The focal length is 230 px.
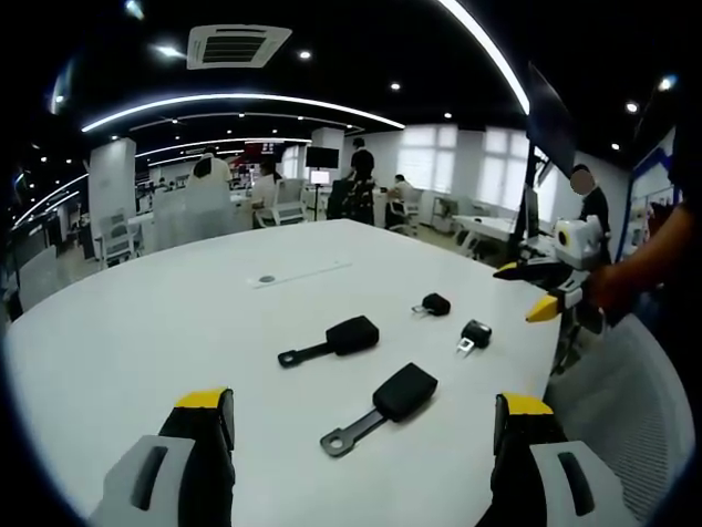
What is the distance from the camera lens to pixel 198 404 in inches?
2.80

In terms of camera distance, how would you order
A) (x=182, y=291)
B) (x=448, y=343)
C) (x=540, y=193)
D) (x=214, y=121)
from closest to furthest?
(x=448, y=343) → (x=182, y=291) → (x=540, y=193) → (x=214, y=121)

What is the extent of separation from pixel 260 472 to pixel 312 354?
7.55 inches

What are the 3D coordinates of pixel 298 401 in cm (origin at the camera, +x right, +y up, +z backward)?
(-6.8, -16.9, -25.0)

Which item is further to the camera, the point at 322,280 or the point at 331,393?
the point at 322,280

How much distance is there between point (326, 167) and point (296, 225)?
2.698 metres

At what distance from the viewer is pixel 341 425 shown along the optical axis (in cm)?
22.0

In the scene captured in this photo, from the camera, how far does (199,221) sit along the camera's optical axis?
3.336 feet

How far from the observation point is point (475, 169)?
3.469 metres

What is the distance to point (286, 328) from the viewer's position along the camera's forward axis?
15.36 inches

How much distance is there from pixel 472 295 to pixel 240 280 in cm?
59.3

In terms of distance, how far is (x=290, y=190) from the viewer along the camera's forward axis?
8.938 ft

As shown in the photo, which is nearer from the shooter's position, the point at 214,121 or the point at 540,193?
the point at 540,193

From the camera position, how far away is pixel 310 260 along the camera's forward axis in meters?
0.704

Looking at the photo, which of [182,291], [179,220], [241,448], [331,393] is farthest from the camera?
[179,220]

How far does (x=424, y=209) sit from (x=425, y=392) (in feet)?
14.941

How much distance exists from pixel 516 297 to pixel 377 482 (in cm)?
59.9

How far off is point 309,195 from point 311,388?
390.2 cm

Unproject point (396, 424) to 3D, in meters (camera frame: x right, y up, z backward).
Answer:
(0.052, -0.185, -0.222)

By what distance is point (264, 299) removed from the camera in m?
0.477

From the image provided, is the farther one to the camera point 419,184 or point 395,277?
point 419,184

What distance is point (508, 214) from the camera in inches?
122.47

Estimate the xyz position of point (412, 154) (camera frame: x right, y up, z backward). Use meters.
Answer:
(1.237, 2.289, -4.396)
